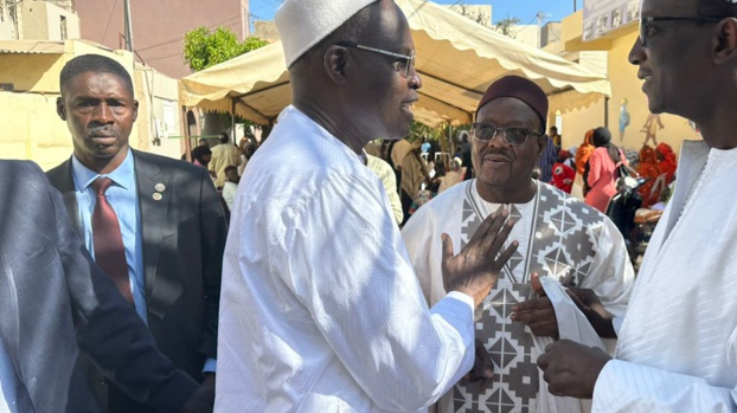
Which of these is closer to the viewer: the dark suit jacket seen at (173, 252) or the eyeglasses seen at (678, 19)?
eyeglasses

